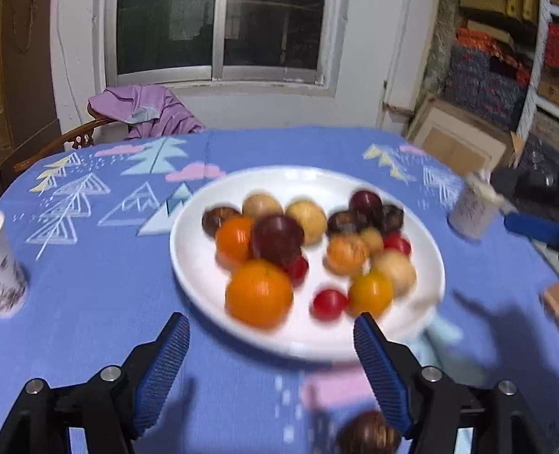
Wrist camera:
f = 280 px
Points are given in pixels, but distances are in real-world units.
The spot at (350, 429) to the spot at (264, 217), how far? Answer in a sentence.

Going straight from the spot at (350, 429) to the spot at (264, 217) covers 15.5 cm.

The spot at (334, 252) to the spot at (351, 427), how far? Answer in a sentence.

Going straight from the spot at (334, 252) to the spot at (351, 427) covers 14.4 cm.

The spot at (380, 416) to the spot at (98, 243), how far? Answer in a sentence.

Going straight from the spot at (380, 416) to the spot at (98, 243) covers 30.5 cm.

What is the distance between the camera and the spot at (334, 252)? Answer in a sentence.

The range from the camera to the spot at (334, 252) is 24.1 cm.

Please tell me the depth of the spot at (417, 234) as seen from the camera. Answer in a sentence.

The image puts the spot at (417, 234) at a depth of 28.3 cm.

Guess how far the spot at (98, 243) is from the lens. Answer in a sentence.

In camera coordinates, the spot at (98, 243) has a depth of 26.3 cm.

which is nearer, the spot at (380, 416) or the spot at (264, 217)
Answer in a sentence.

Depth-wise, of the spot at (380, 416) and the spot at (264, 217), the nearer is the spot at (380, 416).

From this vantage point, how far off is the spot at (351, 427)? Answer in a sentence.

Relative to the camera, the spot at (351, 427) sits at a depth of 13.8 cm.

